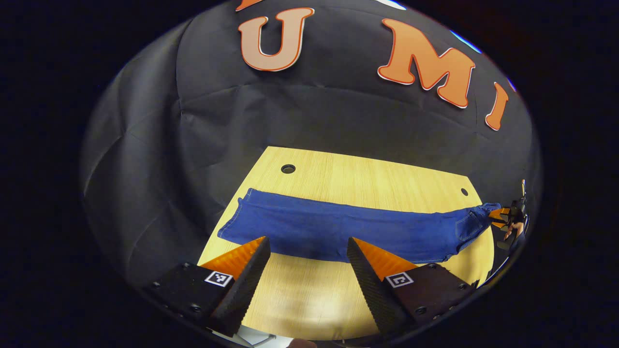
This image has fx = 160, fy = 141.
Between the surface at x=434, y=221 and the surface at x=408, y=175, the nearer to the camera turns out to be the surface at x=434, y=221.
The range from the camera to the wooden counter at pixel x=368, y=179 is 52.8 cm.
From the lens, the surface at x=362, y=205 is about 43.3 cm away.
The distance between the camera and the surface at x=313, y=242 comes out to 33.2 cm.
